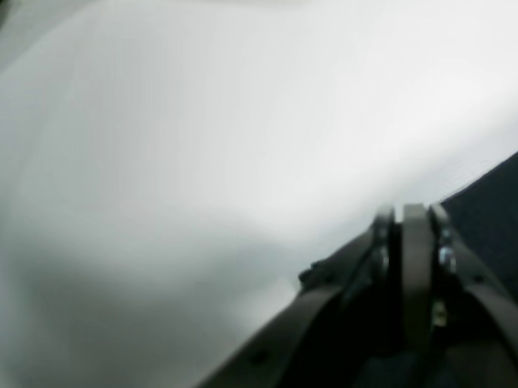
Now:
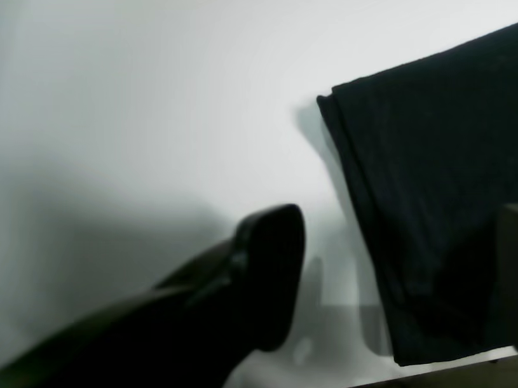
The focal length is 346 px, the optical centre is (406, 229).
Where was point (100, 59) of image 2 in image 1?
[88, 272]
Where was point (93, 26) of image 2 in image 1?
[86, 245]
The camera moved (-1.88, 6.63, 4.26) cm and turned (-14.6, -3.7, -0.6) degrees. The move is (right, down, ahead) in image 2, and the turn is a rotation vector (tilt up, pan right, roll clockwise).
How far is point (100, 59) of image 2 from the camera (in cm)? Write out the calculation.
Match in image 1: (88, 272)
Lens distortion: too large to triangulate
Depth ≈ 20.0 cm
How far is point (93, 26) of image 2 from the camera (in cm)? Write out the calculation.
Match in image 1: (86, 245)
Lens distortion: too large to triangulate
Depth ≈ 19.6 cm
